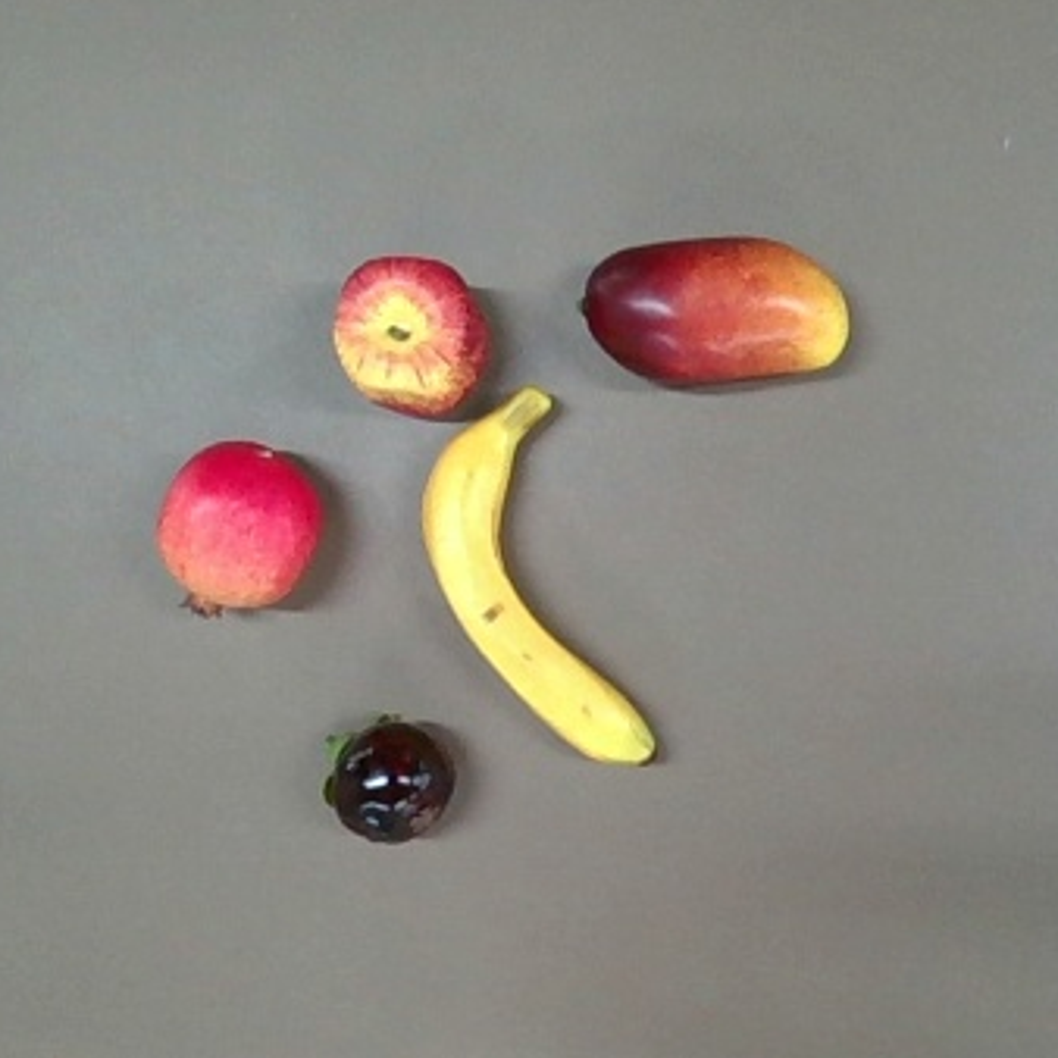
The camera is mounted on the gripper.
Input: Do you know how wide the apple at (411, 333) is, in m? A rough figure will do.
Output: Approximately 0.07 meters.
Input: I need the width of the larger plain red fruit at (245, 514). Report lengths in m. A rough figure will do.
Output: Approximately 0.07 meters.
Input: Work out how far the banana is from the camera's viewpoint. Report lengths in m. A rough figure will do.
Output: Approximately 0.59 meters.
Input: Give me the depth of the apple at (411, 333). Report lengths in m. A rough figure will do.
Output: Approximately 0.55 meters.
